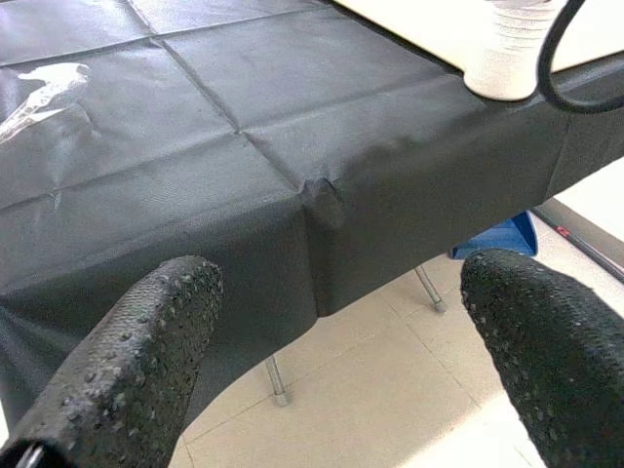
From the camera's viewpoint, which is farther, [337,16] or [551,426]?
[337,16]

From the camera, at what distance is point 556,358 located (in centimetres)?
6.6

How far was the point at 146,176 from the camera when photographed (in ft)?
0.825

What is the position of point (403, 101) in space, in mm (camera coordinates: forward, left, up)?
(321, -68, 104)

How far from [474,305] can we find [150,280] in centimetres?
7.3

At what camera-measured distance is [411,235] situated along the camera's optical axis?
1.006 feet

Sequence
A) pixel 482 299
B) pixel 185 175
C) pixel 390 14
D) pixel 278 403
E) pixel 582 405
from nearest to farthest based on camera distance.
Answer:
pixel 582 405 < pixel 482 299 < pixel 185 175 < pixel 390 14 < pixel 278 403

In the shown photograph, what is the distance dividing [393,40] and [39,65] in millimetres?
333

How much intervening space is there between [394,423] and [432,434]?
0.076 m

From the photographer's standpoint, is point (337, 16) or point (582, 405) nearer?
point (582, 405)

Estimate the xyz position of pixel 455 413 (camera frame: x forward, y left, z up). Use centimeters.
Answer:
(81.5, -28.1, -37.9)

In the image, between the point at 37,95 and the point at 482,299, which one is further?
the point at 37,95

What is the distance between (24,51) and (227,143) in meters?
0.255

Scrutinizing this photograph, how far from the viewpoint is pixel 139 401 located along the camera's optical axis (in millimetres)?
61

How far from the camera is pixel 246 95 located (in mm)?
327

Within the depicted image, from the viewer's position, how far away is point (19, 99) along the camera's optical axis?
30.9 centimetres

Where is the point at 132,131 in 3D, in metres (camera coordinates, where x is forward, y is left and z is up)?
(0.285, 0.135, 0.071)

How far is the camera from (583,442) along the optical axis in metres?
0.060

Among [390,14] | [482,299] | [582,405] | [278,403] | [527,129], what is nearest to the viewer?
[582,405]

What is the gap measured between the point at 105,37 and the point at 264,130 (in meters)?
0.239

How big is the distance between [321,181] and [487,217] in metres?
0.177

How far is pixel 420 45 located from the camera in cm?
38.9

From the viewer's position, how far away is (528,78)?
313 mm
